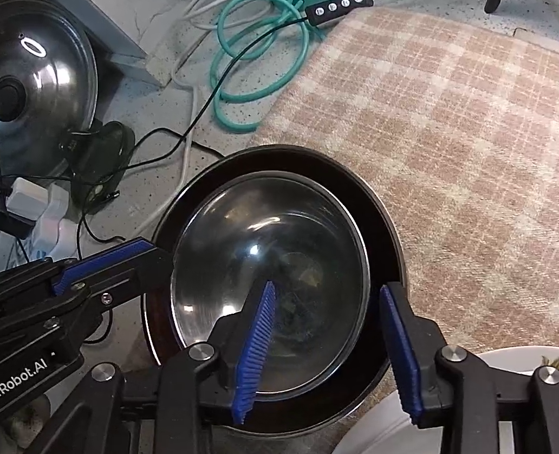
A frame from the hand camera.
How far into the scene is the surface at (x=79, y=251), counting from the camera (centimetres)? ~38.5 cm.
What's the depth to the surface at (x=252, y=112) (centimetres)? ~32.1 cm.
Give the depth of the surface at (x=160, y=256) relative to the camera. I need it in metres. ~0.152 m.
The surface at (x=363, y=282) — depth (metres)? ~0.132 m.
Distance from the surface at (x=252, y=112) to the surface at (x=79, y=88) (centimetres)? ~32.5 cm.
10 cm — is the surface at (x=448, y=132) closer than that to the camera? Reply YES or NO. NO.
